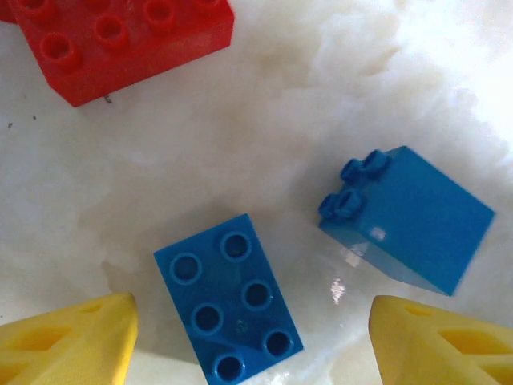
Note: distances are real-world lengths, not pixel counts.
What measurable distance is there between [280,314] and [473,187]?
0.10m

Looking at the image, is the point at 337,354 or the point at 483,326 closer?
the point at 483,326

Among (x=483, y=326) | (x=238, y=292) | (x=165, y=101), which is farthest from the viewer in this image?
(x=165, y=101)

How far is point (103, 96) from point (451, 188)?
0.405ft

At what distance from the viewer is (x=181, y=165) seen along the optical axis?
0.386 feet

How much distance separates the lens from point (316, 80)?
0.421 feet

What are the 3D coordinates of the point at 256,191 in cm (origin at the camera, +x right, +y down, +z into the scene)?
(0.2, -0.1, 12.1)

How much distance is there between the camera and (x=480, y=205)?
3.93 inches

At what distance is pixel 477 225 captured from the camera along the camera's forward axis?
99 mm

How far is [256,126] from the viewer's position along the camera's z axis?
123 mm

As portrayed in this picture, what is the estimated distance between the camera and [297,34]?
129 millimetres

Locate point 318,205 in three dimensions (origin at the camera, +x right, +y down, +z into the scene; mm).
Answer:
(26, 4, 124)

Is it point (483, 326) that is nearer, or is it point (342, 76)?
point (483, 326)

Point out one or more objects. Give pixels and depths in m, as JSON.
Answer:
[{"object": "blue brick", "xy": [228, 308], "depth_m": 0.097}, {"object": "red brick", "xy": [120, 40], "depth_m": 0.095}]

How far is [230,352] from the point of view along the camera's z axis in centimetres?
9.4

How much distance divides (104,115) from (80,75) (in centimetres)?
2.0

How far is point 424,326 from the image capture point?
7.1cm

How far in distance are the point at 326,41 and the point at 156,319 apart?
128mm
